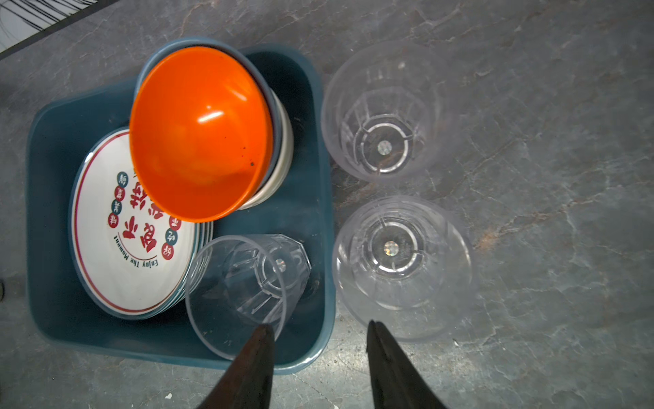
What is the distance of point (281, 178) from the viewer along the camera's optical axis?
7.87 inches

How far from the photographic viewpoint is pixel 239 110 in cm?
17.1

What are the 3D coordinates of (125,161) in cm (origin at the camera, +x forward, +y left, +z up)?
(27.7, 23.4, 4.7)

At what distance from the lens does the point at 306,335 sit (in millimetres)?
196

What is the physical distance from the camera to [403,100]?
0.227 m

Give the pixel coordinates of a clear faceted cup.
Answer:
(248, 286)

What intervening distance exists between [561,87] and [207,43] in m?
0.286

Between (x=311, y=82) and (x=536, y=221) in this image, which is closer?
(x=311, y=82)

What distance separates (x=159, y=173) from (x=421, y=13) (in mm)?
276

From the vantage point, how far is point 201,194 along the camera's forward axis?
0.181 meters

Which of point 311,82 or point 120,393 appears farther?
point 120,393

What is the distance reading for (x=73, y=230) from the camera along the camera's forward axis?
28.2 centimetres

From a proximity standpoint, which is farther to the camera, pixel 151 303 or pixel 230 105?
pixel 151 303

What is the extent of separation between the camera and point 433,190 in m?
0.218

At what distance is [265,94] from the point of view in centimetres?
16.7

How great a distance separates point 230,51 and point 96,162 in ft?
0.802

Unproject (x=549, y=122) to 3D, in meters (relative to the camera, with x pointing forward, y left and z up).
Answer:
(0.196, -0.197, 0.065)

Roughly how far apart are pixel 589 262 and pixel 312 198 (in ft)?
0.785
